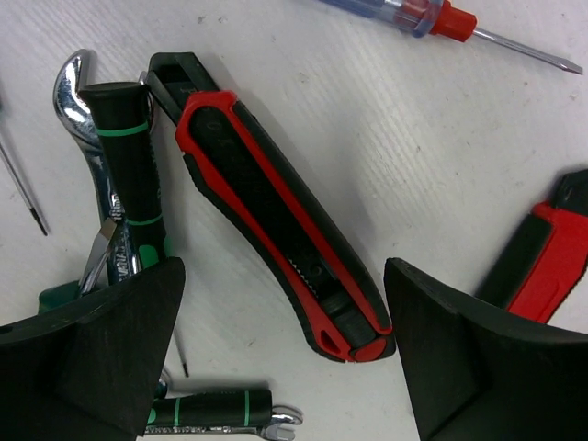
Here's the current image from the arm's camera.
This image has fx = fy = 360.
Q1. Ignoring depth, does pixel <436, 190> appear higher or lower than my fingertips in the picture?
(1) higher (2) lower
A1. (1) higher

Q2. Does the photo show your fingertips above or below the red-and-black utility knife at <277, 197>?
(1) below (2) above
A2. (1) below

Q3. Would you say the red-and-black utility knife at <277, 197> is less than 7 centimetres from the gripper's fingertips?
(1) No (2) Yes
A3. (2) Yes

